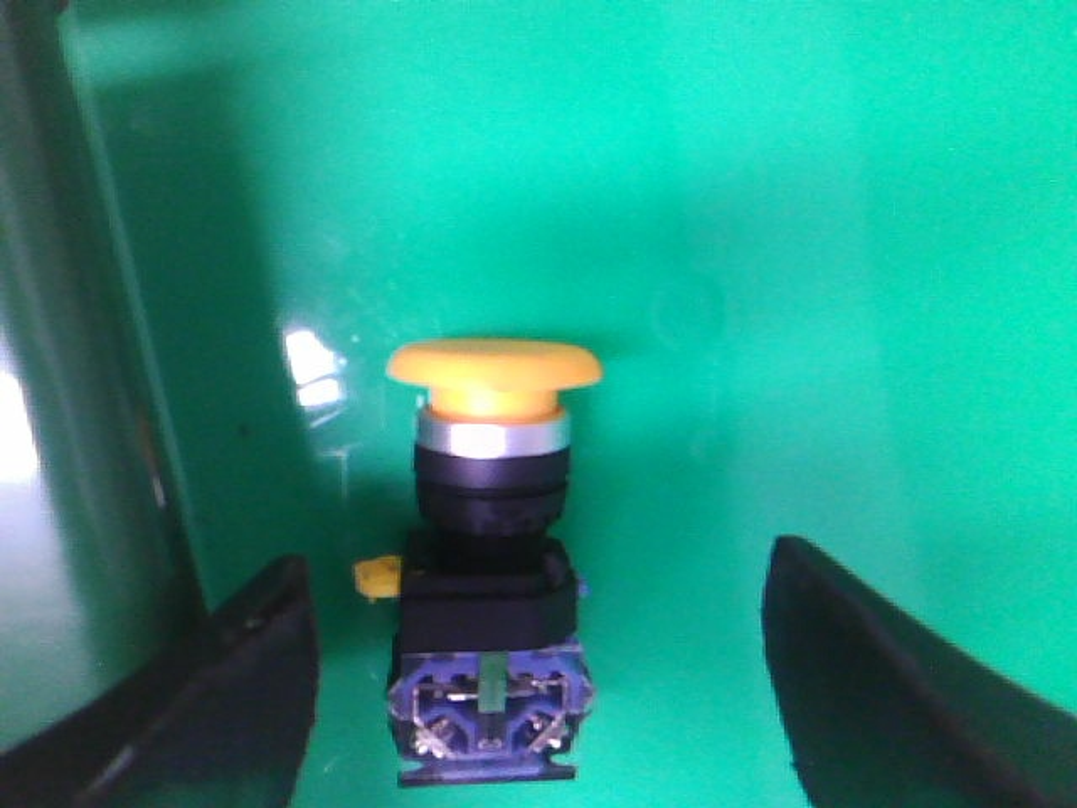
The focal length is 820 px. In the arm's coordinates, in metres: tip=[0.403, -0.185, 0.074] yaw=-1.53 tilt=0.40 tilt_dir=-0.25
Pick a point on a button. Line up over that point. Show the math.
Button: pixel (492, 573)
Spot straight below the gripper: (539, 590)
Gap right in the image ≈ -0.007 m
Gap up in the image ≈ 0.002 m
Image right, in the arm's axes = (cos(yaw), sin(yaw)) = (cos(-1.53), sin(-1.53)) = (0.041, -0.999)
Image up, in the arm's axes = (-sin(yaw), cos(yaw)) = (0.999, 0.041)
Move = gap right × image right + gap up × image up = -0.007 × (0.041, -0.999) + 0.002 × (0.999, 0.041) = (0.002, 0.007) m
New position = tip + move = (0.403, -0.185) + (0.002, 0.007) = (0.405, -0.178) m
Length of the move = √(0.002² + 0.007²) = 0.007 m
Lined up already (within 0.02 m)? 0.007 < 0.02, so yes
